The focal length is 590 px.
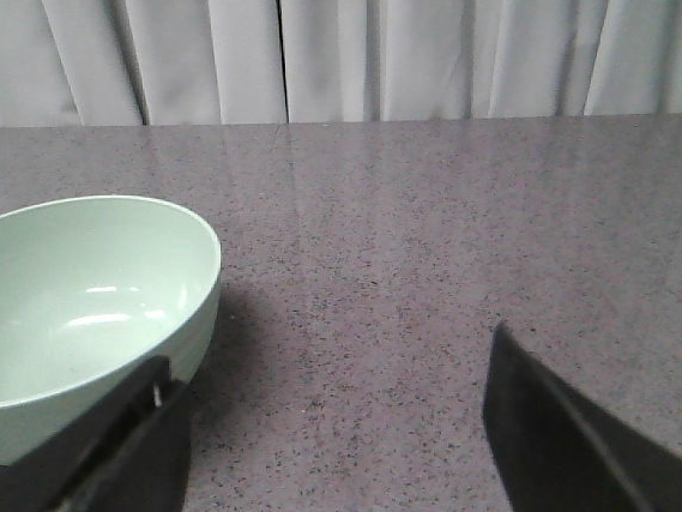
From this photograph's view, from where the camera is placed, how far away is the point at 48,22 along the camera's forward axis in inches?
28.34

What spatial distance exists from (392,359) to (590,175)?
35.1 cm

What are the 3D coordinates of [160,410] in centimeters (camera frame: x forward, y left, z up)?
(10.0, 3.1, -2.6)

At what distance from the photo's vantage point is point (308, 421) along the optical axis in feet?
1.220

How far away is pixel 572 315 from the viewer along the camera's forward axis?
0.448 m

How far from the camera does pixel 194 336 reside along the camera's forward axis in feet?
1.056

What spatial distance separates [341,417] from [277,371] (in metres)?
0.060

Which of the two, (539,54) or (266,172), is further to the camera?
(539,54)

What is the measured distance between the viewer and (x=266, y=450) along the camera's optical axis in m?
0.355

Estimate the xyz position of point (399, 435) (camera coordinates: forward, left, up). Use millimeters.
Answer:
(361, -35, -107)

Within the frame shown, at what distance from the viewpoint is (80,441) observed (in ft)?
0.270

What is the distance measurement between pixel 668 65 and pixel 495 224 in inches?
14.76

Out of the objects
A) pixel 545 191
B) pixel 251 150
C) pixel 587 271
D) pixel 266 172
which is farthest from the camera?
pixel 251 150

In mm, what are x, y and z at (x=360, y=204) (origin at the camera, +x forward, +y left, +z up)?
(598, -19, 52)

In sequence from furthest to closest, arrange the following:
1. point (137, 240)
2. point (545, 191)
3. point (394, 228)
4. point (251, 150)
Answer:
point (251, 150) > point (545, 191) > point (394, 228) > point (137, 240)

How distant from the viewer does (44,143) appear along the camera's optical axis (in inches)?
29.74

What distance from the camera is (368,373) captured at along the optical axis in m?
0.403

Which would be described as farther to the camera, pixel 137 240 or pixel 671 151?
pixel 671 151

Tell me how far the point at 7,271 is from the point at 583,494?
420 mm

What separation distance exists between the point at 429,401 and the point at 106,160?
0.514 m

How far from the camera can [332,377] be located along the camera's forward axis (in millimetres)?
402

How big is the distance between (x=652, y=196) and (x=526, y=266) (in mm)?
190

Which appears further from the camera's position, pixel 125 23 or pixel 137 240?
pixel 125 23
